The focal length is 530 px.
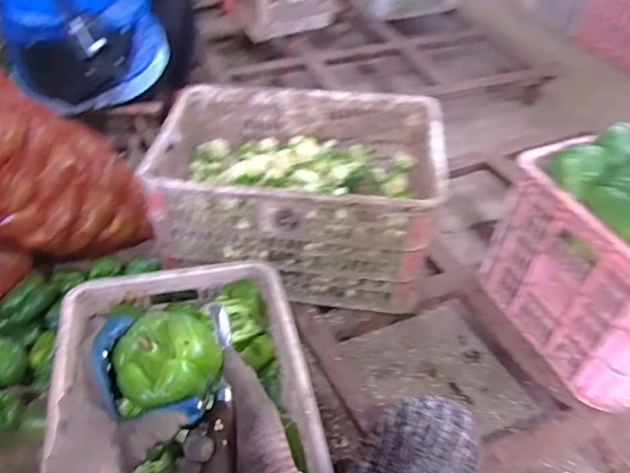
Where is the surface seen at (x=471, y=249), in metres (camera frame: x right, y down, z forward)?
(0.372, 0.037, 1.362)

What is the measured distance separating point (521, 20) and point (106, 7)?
6.273 feet

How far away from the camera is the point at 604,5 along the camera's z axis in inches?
81.50

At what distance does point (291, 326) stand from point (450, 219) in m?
0.73

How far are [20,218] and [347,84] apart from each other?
1262mm

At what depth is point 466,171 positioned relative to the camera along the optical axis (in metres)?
1.43

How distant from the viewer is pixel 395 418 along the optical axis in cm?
50.7

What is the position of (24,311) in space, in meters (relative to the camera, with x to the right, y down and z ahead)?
(-0.588, 0.152, 0.986)

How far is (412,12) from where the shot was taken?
6.923ft

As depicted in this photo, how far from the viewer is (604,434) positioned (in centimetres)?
89.5

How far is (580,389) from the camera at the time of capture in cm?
92.9

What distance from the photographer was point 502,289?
1071 millimetres

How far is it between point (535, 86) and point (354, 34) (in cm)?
82.3

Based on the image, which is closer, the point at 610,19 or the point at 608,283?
the point at 608,283

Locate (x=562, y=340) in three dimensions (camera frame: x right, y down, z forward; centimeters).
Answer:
(40.7, 17.8, 95.2)

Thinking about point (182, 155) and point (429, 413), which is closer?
point (429, 413)

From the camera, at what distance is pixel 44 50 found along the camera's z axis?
1.18 meters

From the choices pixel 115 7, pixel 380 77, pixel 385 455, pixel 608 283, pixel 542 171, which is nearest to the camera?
pixel 385 455

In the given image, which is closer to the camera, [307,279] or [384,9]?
[307,279]

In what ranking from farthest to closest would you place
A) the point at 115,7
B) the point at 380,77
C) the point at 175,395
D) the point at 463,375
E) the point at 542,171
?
the point at 380,77
the point at 115,7
the point at 463,375
the point at 542,171
the point at 175,395

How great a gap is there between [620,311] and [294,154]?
0.61 metres

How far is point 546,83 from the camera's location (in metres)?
1.84

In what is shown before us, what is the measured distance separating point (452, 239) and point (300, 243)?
55.0 cm
